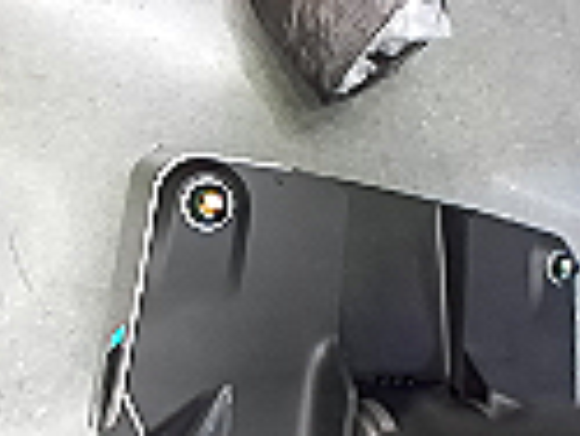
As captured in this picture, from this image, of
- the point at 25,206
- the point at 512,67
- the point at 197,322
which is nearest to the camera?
the point at 197,322

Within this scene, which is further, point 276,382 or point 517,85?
point 517,85

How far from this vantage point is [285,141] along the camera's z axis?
78.4cm

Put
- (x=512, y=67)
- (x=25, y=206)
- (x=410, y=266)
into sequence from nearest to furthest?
(x=410, y=266) → (x=25, y=206) → (x=512, y=67)

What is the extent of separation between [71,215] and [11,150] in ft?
0.432

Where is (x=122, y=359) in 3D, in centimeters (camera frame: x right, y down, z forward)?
(-16.3, 13.8, 41.0)

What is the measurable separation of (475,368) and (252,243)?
34.6cm

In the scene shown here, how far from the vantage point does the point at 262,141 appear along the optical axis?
766 millimetres

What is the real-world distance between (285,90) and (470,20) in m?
0.503

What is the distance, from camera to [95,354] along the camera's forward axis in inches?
26.64

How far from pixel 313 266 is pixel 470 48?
2.501 feet

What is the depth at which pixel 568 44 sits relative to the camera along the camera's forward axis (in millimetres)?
1078

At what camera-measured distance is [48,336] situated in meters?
0.660

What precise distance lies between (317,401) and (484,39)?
911 millimetres

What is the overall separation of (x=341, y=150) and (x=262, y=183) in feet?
1.309

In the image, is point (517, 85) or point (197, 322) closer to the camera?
point (197, 322)

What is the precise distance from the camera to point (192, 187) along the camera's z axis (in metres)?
0.429

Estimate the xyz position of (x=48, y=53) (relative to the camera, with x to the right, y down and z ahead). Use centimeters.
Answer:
(-37.7, -25.8, 65.5)

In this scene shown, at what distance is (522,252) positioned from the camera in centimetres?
62.8

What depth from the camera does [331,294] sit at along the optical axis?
48.6 cm

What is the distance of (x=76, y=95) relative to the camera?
0.666 meters

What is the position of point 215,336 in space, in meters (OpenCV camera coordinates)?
(-0.077, 0.123, 0.435)
